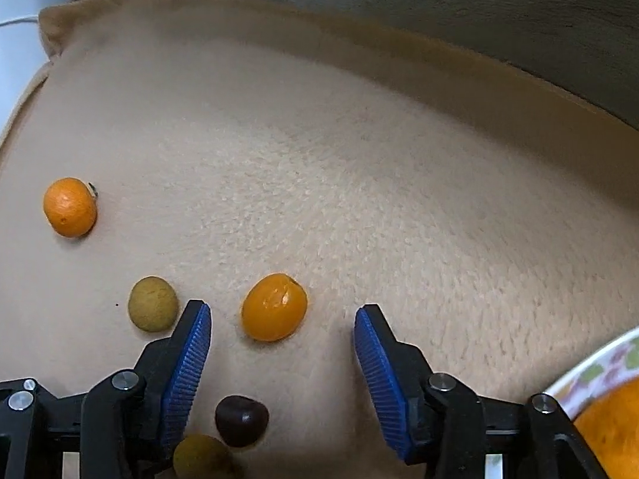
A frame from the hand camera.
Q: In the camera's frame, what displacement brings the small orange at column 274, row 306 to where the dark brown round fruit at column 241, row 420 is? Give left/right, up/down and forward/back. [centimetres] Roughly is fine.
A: 1 cm left, 5 cm down, 1 cm back.
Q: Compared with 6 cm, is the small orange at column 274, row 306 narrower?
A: Yep.
